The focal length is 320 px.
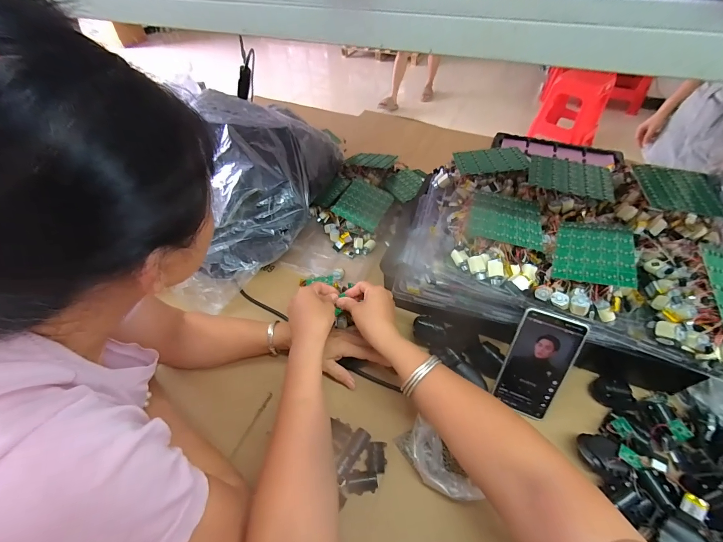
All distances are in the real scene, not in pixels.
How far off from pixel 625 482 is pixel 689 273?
28.5 cm

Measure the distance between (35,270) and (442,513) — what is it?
0.468 m

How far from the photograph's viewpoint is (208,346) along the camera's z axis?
52.6 cm

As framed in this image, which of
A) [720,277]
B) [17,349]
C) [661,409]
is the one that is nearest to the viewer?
[17,349]

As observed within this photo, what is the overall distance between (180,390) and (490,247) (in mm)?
522

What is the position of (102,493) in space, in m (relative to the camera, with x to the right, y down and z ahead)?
(-0.168, 0.144, 0.209)

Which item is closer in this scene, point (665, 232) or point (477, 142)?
point (665, 232)

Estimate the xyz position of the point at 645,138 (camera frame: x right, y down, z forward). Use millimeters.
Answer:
(1066, -500, 1219)

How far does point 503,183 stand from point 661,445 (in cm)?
45.7

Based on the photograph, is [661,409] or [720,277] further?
[661,409]

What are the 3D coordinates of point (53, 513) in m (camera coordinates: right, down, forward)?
(-0.183, 0.144, 0.192)

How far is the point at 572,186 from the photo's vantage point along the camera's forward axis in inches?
21.00

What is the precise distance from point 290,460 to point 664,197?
66.9 centimetres

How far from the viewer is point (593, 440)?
44.6 centimetres

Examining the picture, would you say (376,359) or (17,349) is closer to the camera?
(17,349)

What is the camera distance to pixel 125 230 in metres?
0.225

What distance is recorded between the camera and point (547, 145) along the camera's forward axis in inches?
40.72

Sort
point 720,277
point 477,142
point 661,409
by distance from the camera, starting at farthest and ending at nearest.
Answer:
point 477,142 → point 661,409 → point 720,277

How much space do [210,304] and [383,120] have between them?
0.891 metres

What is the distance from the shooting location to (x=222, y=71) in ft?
3.532

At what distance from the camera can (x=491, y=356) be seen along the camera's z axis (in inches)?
21.59

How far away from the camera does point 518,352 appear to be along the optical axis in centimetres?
46.6

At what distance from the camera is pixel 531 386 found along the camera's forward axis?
18.54 inches
